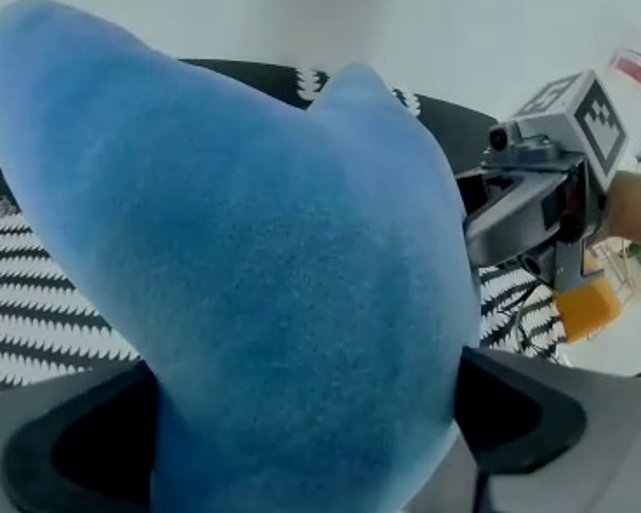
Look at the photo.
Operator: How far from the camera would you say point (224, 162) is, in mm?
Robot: ~75 mm
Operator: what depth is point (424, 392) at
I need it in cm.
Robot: ~9.1 cm
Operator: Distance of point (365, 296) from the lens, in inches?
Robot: ~3.4 in
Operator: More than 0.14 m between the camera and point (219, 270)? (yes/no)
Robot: No
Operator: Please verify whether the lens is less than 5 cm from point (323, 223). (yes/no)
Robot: No
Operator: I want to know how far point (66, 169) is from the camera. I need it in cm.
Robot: ~6.2 cm
